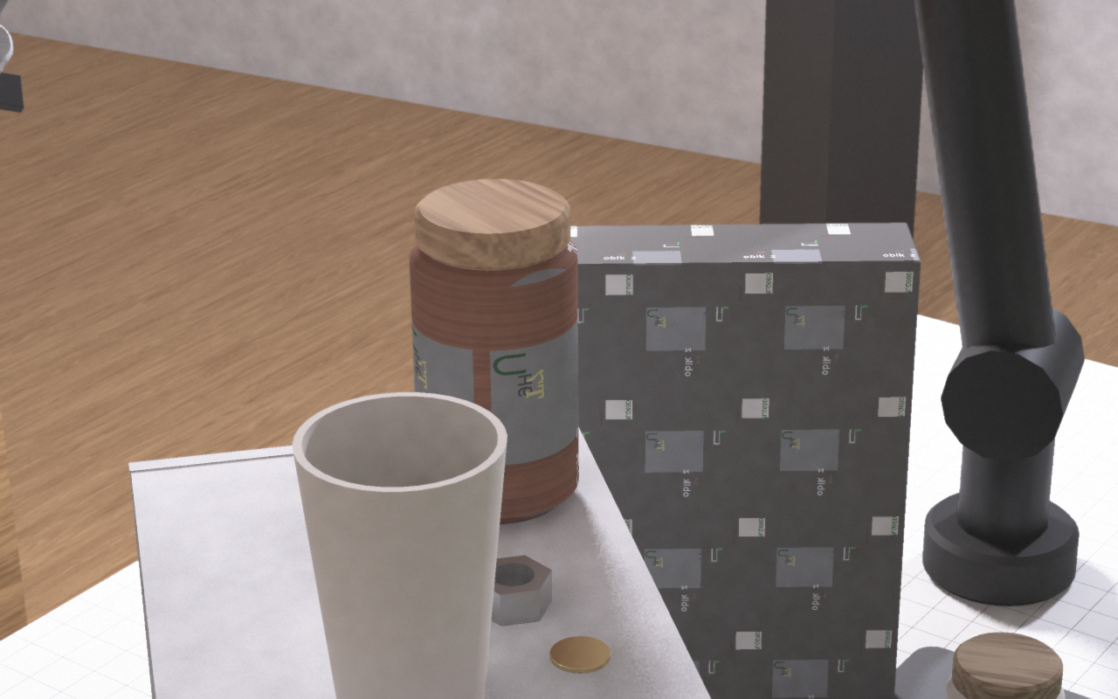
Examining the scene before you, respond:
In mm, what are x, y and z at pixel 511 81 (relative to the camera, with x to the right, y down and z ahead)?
(-94, -526, 4683)

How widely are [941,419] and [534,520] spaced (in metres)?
0.810

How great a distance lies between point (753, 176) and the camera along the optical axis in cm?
442.6

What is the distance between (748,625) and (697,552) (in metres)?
0.055

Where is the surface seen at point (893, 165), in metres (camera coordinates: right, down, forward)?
(0.497, -0.273, 3.534)

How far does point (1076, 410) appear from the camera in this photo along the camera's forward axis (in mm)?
1712

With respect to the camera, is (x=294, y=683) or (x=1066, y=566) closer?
(x=294, y=683)

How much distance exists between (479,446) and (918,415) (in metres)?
0.957

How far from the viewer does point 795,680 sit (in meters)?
1.331

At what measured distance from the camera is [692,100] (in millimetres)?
4505

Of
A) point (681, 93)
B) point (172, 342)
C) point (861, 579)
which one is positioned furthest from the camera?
point (681, 93)

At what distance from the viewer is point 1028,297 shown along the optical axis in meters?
1.408

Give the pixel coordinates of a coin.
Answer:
[580, 654]

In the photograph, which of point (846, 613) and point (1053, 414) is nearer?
point (846, 613)

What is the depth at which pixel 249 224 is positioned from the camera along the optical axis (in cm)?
424.1

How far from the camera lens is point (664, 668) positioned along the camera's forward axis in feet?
2.771

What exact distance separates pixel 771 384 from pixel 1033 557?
11.60 inches

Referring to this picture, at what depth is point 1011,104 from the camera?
1367 mm

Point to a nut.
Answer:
(521, 591)
